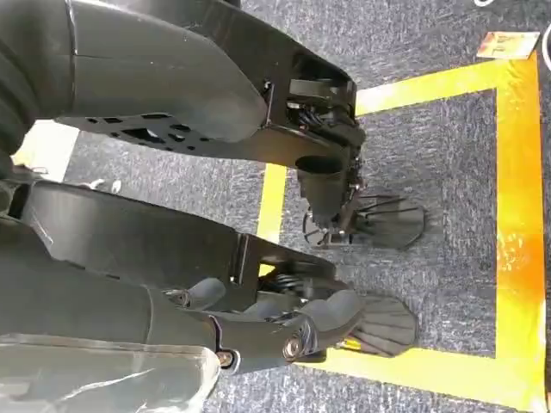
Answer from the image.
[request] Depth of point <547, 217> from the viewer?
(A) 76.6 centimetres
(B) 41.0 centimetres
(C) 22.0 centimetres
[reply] A
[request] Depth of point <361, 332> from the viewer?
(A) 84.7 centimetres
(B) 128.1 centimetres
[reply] A
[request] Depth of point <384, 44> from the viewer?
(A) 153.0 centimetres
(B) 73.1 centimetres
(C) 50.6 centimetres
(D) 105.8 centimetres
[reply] D
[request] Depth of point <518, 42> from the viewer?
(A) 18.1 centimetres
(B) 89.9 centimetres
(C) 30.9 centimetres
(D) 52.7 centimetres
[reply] B
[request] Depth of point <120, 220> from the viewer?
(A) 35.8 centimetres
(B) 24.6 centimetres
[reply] B
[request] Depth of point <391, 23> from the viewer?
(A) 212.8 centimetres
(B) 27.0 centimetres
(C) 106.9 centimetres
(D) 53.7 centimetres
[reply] C
